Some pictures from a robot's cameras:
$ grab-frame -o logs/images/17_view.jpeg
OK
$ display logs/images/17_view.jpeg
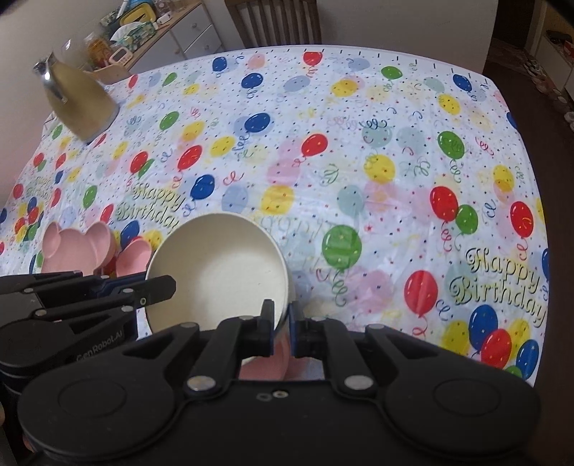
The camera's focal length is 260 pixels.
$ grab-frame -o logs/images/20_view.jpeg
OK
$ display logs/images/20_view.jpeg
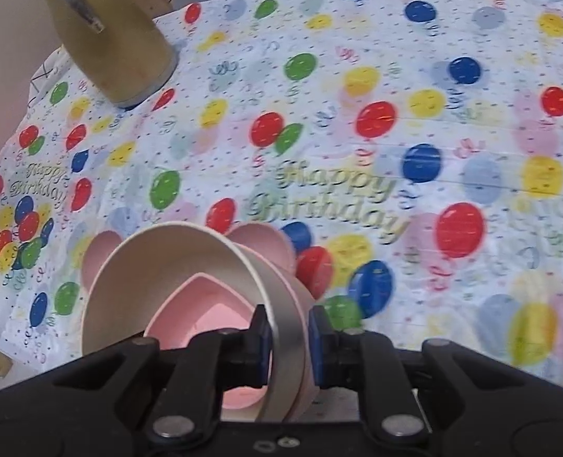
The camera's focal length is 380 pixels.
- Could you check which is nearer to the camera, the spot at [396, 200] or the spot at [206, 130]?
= spot at [396, 200]
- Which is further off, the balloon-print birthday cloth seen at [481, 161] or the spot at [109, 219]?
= spot at [109, 219]
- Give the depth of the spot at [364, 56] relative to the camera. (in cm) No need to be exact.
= 43
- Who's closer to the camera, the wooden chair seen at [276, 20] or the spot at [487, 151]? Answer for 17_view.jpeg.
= spot at [487, 151]
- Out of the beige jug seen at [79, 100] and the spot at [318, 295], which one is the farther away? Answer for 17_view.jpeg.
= beige jug seen at [79, 100]
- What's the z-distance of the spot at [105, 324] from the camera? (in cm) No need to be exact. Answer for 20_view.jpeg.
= 18
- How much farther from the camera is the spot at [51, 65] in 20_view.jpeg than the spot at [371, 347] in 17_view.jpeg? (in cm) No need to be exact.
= 58
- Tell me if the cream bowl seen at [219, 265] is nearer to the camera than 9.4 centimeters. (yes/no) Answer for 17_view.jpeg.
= no
